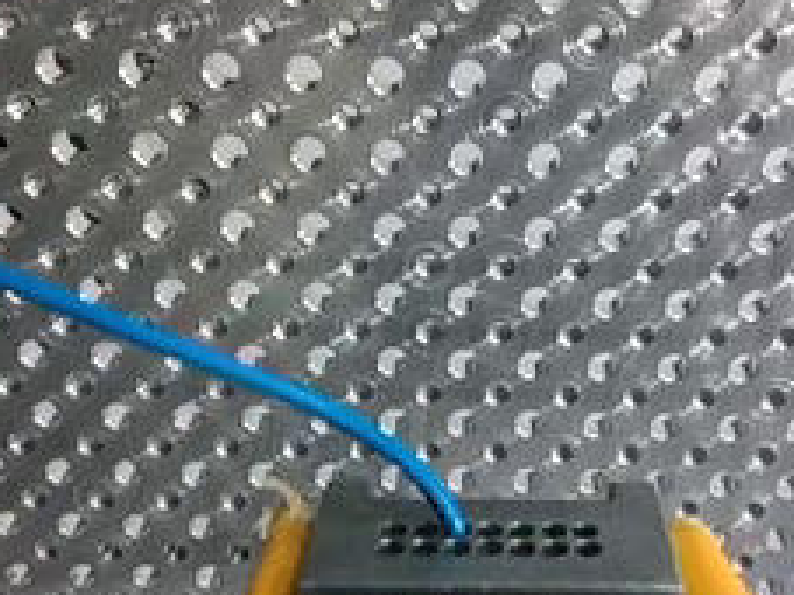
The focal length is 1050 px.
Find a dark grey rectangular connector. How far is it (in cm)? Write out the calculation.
Position in the image: (557, 586)
Opposite edges: (302, 570), (676, 570)
Apparent size = 676 - 302 = 374 px
Real size ≈ 3.7 cm
Distance from the camera = focal length · real size / apparent size = 1050 · 3.7 / 374 = 10.4 cm
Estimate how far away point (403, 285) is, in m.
0.28
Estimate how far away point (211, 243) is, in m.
0.27
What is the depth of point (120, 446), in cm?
30.0
